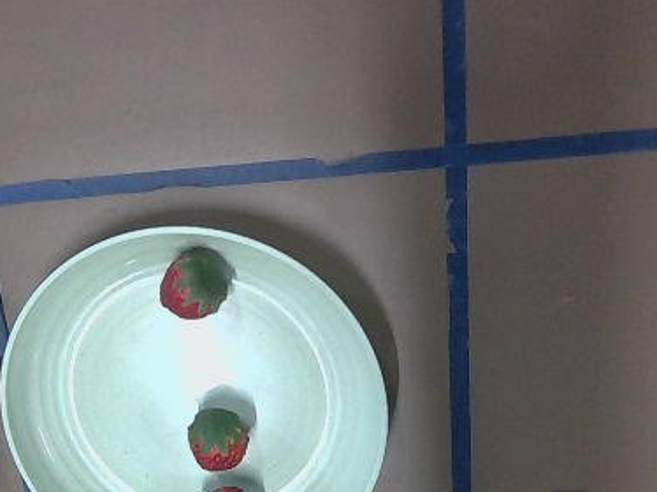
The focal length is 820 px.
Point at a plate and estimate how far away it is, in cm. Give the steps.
Location: (108, 375)
Edges: (2, 406), (385, 406)
Size in the image = 385 - 2 = 383 px
Physical size ≈ 19.7 cm
Distance from the camera = focal length * physical size / size in the image = 820 * 19.7 / 383 = 42.2 cm
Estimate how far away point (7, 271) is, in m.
0.430
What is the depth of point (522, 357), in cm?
40.7
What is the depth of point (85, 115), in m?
0.398
